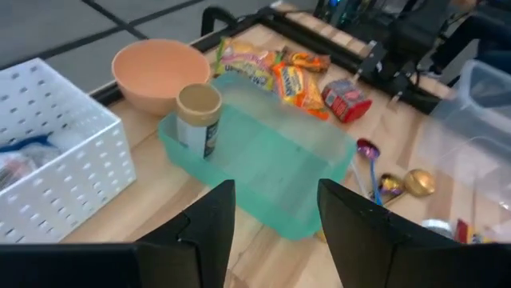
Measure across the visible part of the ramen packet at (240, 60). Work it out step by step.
True size ≈ 11.6 cm
Opposite edges: (217, 53), (270, 70)
Size in pixels = √((270 - 217)² + (70 - 53)²) = 56 px
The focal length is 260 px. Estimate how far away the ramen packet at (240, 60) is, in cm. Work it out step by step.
Depth = focal length · true size / size in pixels = 260 · 11.6 / 56 = 53.9 cm
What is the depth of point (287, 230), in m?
0.339
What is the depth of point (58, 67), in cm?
165.0
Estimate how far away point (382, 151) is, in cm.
51.3
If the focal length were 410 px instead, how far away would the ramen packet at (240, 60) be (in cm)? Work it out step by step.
Depth = focal length · true size / size in pixels = 410 · 11.6 / 56 = 84.9 cm
